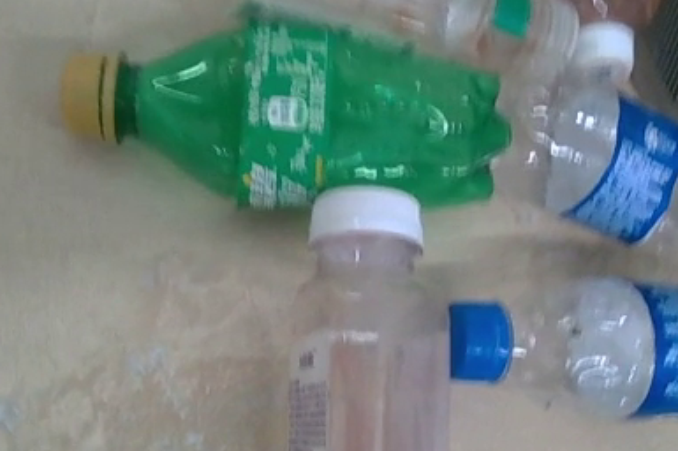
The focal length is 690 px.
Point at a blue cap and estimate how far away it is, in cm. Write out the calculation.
Location: (478, 328)
Edges: (480, 303), (480, 381)
Size in the image = 381 - 303 = 78 px
True size ≈ 2.8 cm
Depth = focal length × true size / size in the image = 690 × 2.8 / 78 = 24.8 cm
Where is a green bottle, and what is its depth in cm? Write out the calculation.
Location: (279, 110)
Edges: (67, 65), (489, 162)
Size in the image = √((489 - 67)² + (162 - 65)²) = 433 px
True size ≈ 15.2 cm
Depth = focal length × true size / size in the image = 690 × 15.2 / 433 = 24.2 cm
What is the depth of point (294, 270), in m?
0.268
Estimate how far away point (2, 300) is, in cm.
22.8
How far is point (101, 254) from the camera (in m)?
0.243
